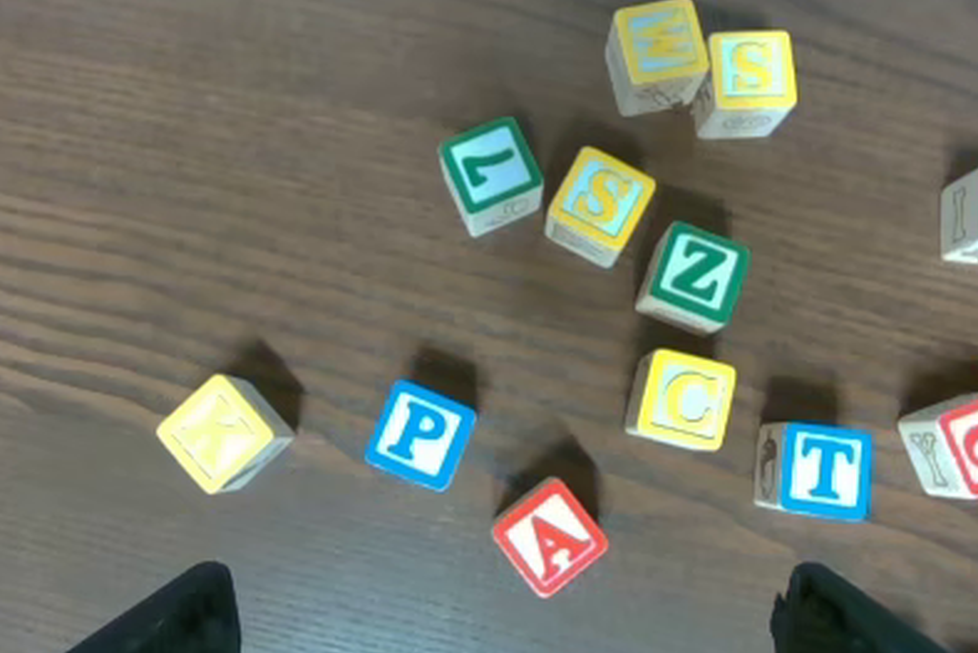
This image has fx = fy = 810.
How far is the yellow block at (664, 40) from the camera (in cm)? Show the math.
Real span ≈ 2.9 cm
Edge pixels: (624, 49), (700, 33)
Span in pixels = √((700 - 624)² + (49 - 33)²) = 78 px
Depth = focal length · real span / span in pixels = 810 · 2.9 / 78 = 30.1 cm
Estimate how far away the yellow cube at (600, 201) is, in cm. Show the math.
Real span ≈ 3.7 cm
Edge pixels: (573, 252), (621, 162)
Span in pixels = √((621 - 573)² + (252 - 162)²) = 102 px
Depth = focal length · real span / span in pixels = 810 · 3.7 / 102 = 29.4 cm
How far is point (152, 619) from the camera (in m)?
0.078
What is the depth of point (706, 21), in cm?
33.3
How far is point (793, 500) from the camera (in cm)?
27.4
